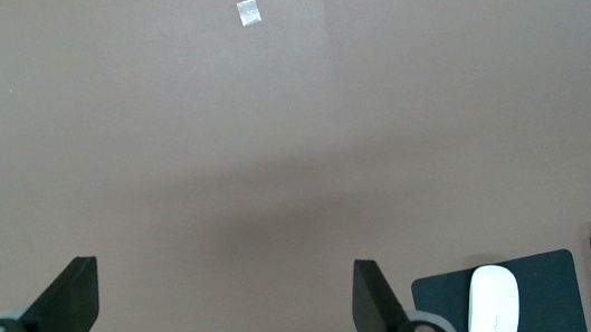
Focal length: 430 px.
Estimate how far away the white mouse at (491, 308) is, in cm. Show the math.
Actual span ≈ 6.1 cm
Endpoints: (469, 308), (518, 308)
Span in pixels = 518 − 469 = 49 px
Depth = focal length × actual span ÷ span in pixels = 430 × 6.1 ÷ 49 = 53.5 cm
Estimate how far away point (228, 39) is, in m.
0.54
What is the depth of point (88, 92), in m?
0.55
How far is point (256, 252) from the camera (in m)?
0.56
